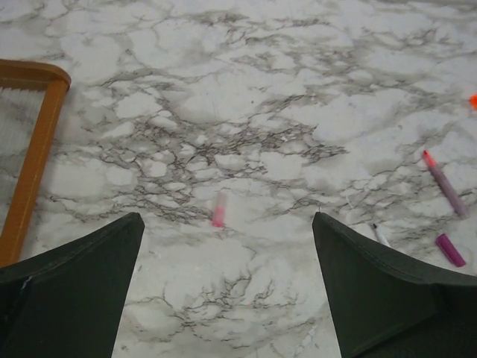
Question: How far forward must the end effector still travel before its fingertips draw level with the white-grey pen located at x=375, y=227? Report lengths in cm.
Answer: 11.0 cm

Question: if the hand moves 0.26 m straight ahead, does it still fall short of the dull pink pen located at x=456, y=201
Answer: no

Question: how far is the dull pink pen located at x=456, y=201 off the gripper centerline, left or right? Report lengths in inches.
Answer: right 12.0 in

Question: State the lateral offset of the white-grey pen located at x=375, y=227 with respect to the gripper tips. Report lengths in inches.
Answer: right 6.9 in

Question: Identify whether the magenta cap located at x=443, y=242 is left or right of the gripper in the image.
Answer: right

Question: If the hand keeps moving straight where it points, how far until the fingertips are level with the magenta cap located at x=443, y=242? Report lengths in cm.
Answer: 9.6 cm

